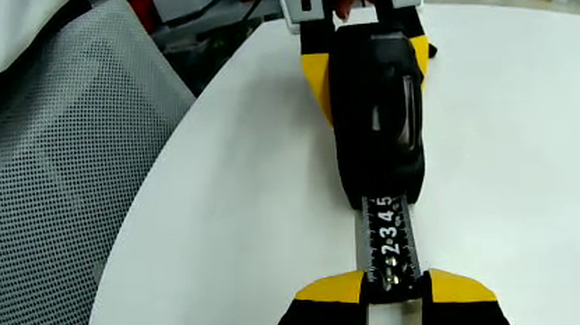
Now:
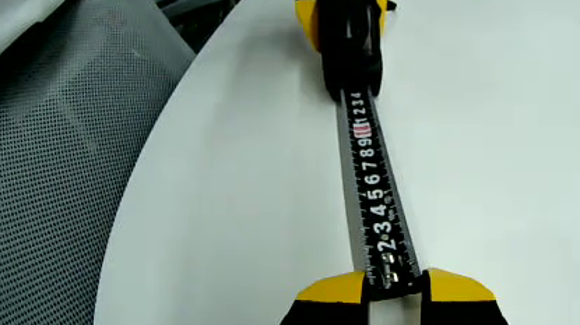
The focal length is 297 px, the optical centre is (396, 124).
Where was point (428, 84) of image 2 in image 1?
[475, 179]
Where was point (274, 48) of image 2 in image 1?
[284, 98]
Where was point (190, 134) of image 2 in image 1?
[172, 218]
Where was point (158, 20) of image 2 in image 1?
[152, 55]
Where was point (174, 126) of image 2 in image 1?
[156, 199]
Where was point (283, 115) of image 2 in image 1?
[280, 214]
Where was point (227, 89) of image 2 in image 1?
[220, 157]
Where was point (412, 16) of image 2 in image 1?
[453, 64]
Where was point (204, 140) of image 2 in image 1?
[186, 232]
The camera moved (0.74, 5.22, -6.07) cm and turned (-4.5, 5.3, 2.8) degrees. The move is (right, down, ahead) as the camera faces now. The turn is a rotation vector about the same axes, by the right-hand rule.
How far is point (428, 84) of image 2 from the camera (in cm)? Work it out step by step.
Same point in image 1: (475, 179)
Lens distortion: small
Corrected for the turn = (475, 179) rotated by (4.5, -5.3, -2.8) degrees = (447, 151)
Shift in y = 151 − 84 = 67 px
Pixels from centre = 151 − 124 = 27 px
Depth = (focal length × move down − pixels from centre × move ahead) ÷ shift = (297 × 5.22 − 27 × (-6.07)) ÷ 67 = (1550.34 − (-163.89)) ÷ 67 = 1714.23 ÷ 67 = 25.6 cm
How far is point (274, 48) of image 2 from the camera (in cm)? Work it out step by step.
Same point in image 1: (284, 98)
Lens distortion: too large to triangulate
Depth by eye ≈ 31.9 cm
